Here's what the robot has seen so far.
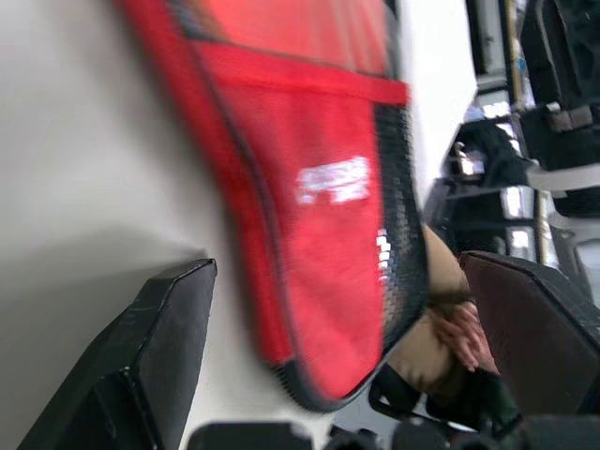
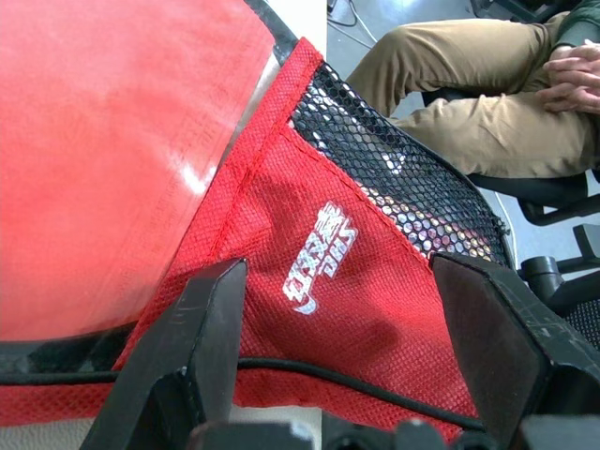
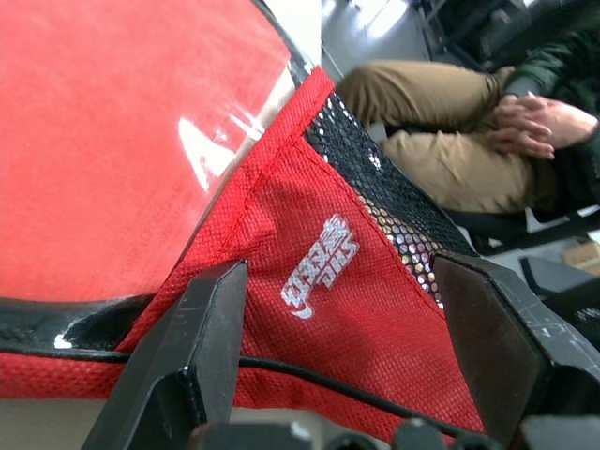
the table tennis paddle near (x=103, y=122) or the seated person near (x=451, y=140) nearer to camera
The table tennis paddle.
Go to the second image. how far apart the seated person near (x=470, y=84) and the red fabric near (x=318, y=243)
76.9 cm.
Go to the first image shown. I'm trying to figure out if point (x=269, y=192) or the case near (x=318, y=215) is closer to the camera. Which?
Point (x=269, y=192).
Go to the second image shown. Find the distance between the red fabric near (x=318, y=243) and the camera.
11.9 cm.
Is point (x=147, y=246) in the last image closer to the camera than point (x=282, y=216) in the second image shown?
Yes.
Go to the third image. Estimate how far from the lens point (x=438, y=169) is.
66.7 cm.
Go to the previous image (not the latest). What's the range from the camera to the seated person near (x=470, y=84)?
73.8 cm.
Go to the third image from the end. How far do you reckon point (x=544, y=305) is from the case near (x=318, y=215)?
7.6 cm.
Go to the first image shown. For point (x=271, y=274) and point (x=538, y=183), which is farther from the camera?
Point (x=538, y=183).
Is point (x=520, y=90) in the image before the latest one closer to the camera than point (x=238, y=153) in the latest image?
No.
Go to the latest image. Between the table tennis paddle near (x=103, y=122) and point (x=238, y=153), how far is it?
3.9 cm.
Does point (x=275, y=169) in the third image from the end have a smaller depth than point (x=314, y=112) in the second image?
Yes.
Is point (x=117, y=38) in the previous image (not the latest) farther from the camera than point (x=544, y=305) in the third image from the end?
Yes.
